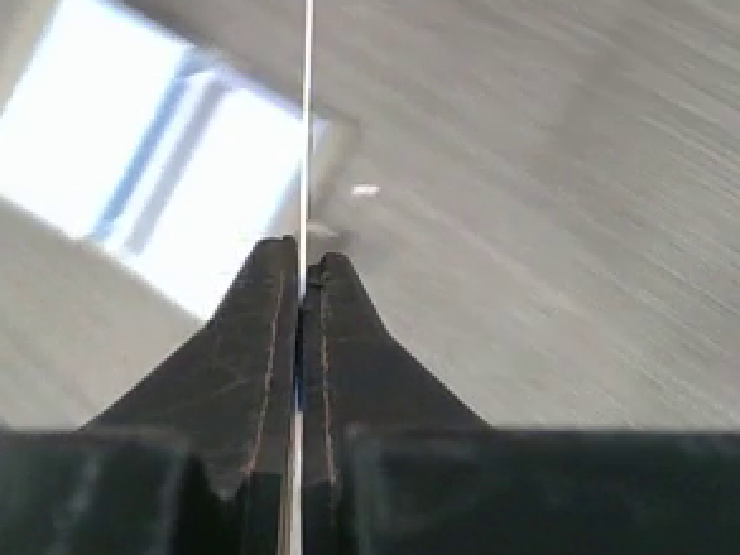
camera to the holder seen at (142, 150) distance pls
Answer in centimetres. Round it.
around 42 cm
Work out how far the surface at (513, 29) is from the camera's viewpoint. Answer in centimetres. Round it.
around 38 cm
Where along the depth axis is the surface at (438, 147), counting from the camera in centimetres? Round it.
around 39 cm
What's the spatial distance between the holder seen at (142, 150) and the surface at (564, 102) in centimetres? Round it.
around 18 cm
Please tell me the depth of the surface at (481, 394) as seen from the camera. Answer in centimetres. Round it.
around 39 cm
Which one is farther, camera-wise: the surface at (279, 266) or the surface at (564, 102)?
the surface at (564, 102)
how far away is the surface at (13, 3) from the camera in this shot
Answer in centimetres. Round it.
around 46 cm
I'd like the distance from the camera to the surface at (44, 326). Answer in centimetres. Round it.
around 46 cm
